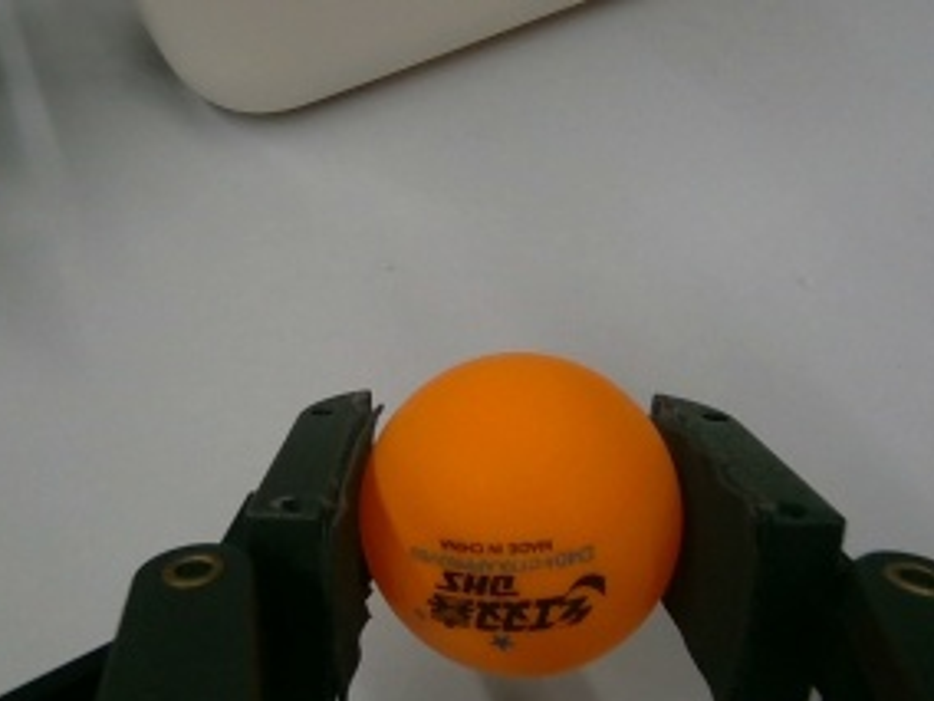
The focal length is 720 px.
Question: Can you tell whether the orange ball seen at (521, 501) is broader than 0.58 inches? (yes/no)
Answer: yes

